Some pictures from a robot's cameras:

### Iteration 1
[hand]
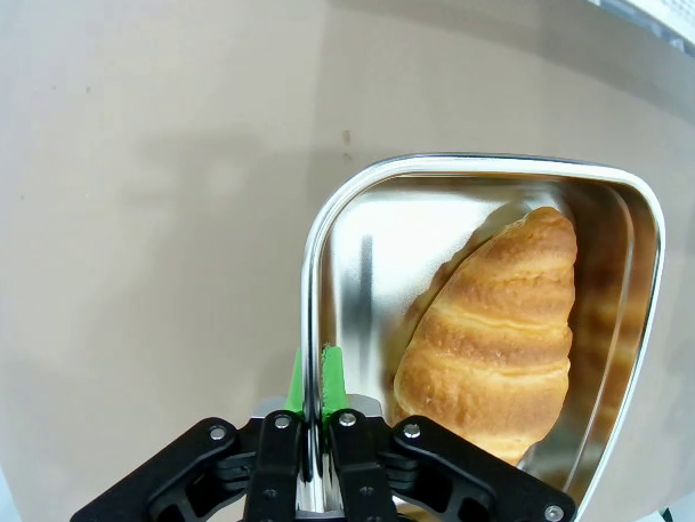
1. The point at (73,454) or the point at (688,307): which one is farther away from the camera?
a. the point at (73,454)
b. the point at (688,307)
b
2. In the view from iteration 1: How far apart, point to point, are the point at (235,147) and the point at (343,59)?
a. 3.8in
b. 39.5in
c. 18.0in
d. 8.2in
a

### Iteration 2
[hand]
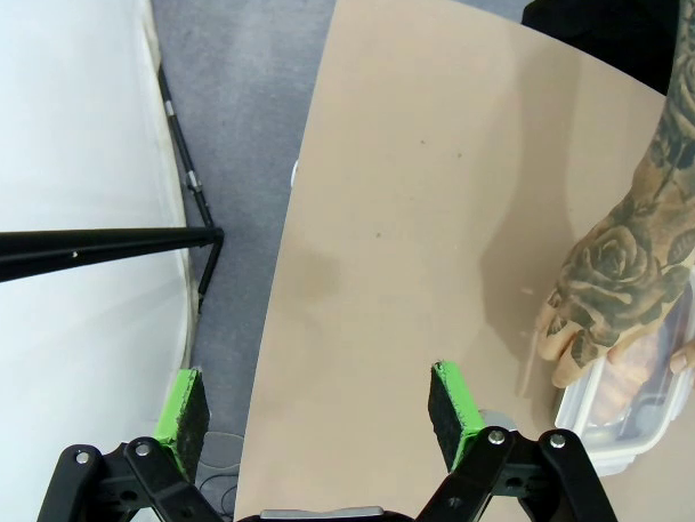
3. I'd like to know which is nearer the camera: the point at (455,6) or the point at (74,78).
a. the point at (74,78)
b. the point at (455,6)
b
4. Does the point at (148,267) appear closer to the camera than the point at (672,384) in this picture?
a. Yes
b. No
b
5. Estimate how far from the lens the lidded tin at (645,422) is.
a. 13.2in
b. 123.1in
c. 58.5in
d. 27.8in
a
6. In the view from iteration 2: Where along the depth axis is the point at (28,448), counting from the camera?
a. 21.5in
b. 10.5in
a
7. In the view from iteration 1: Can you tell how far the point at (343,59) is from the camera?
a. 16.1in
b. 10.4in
b
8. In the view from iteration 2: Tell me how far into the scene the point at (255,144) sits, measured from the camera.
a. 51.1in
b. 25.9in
a
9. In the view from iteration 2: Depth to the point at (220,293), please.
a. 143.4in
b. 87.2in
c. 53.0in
c
